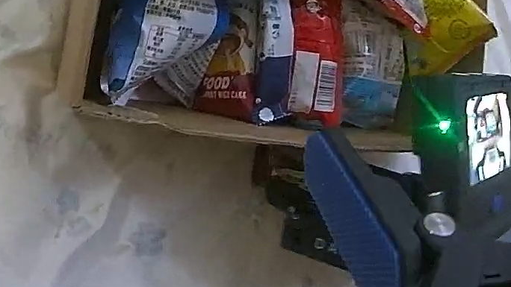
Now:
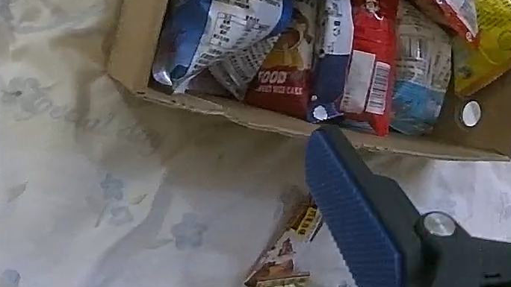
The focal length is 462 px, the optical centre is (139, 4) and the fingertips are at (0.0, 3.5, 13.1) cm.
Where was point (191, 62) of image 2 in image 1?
[128, 75]
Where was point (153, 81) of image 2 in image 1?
[91, 95]
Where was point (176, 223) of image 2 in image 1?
[133, 231]
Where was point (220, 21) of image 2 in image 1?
[153, 33]
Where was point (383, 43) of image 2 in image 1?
[327, 42]
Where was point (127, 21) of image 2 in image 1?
[69, 39]
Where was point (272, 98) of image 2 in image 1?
[218, 103]
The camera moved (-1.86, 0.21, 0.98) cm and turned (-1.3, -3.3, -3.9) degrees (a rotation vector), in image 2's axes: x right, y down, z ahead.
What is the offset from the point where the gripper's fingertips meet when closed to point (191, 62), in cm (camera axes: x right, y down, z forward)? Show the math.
Match in image 1: (128, 75)
Lens distortion: small
Without the rotation = (128, 75) rotated by (1.3, 3.3, 3.9) degrees = (150, 64)
Disparity in x = 150 - 191 = -41 px
Pixels from centre = 150 - 139 = 11 px
Depth = (focal length * move right - pixels from centre * move ahead) / disparity = (462 * (-1.86) - 11 * 0.98) / (-41) = (-859.32 - 10.78) / (-41) = -870.1 / (-41) = 21.2 cm
Right of the camera = (x - centre x) * depth / focal length = (191 - 139) * 21.2 / 462 = 2.4 cm
Down from the camera = (y - centre y) * depth / focal length = (62 - 4) * 21.2 / 462 = 2.7 cm
From the fingertips = (right, down, depth) - fingertips = (2.4, 2.7, 21.2) - (0.0, 3.5, 13.1) = (2.4, -0.8, 8.1) cm
Would the fingertips close on that exact spot? no
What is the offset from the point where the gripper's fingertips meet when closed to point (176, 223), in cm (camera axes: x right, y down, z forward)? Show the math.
Match in image 1: (133, 231)
Lens distortion: too large to triangulate
Depth by eye ≈ 24.1 cm
Right of the camera ≈ 2.1 cm
Down from the camera ≈ 12.5 cm
From the fingertips = (right, down, depth) - fingertips = (2.1, 12.5, 24.1) - (0.0, 3.5, 13.1) = (2.1, 9.0, 11.0) cm
Would the fingertips close on that exact spot? no
